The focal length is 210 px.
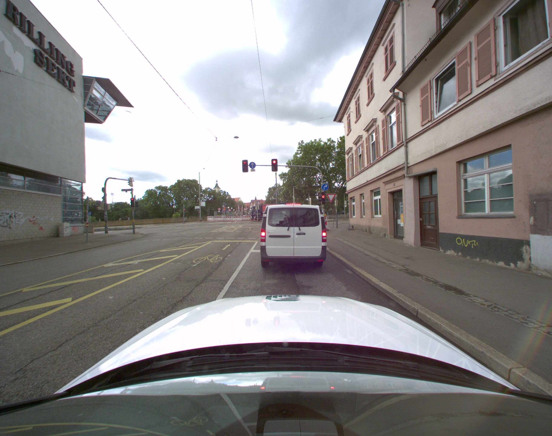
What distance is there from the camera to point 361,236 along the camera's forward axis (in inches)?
501

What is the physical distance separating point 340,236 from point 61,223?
2144 cm

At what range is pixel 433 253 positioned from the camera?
734 cm

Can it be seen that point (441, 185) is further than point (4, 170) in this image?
No

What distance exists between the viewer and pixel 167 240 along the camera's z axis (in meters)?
13.0

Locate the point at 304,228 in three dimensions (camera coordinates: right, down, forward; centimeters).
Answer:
(67, 31, 558)

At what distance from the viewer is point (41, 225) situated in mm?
15053

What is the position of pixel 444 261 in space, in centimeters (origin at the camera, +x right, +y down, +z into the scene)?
(496, 133, 623)

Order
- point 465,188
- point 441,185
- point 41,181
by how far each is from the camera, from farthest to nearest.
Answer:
point 41,181, point 441,185, point 465,188

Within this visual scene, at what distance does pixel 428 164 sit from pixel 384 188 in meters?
3.68

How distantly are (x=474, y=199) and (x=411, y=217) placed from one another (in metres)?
2.83

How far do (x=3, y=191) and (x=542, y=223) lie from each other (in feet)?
79.3

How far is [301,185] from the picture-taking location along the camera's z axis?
42105 mm

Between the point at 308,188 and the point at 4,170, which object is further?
the point at 308,188

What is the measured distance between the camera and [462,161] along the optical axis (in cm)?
672

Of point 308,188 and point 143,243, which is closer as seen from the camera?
point 143,243

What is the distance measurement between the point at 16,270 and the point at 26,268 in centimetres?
20

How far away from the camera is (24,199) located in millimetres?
13897

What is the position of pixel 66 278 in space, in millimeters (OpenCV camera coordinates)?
(-5391, 1542, 5222)

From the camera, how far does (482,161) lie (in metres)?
6.04

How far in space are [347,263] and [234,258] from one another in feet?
12.8

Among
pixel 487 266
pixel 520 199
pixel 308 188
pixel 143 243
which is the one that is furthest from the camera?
pixel 308 188

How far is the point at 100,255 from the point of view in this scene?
8.69m
